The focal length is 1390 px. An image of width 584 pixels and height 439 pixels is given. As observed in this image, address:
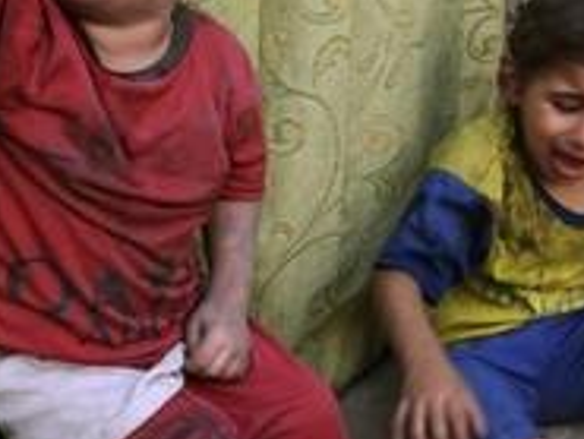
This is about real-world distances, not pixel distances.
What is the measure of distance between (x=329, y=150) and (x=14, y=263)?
0.71 m

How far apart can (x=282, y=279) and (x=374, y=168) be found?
29cm

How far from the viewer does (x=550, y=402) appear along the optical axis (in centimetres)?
242

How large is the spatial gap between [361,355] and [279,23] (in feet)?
2.41

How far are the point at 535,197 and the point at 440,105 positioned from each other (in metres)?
0.36

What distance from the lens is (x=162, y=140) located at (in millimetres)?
1741

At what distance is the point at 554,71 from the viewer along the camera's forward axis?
7.27 feet

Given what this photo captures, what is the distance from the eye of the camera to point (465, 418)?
2.06 meters

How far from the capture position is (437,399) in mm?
2068

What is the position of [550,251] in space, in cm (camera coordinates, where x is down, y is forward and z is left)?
(5, 235, -44)

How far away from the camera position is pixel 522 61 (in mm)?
2279

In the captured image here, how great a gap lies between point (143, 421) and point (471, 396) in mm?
594

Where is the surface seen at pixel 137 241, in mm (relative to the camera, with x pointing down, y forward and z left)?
(27, 1764, 191)

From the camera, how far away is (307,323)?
243cm

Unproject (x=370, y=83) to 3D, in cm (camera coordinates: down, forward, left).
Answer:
(-23, 240, -14)

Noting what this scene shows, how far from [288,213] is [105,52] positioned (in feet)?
2.06

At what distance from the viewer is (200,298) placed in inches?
75.2

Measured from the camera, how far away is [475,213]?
228cm
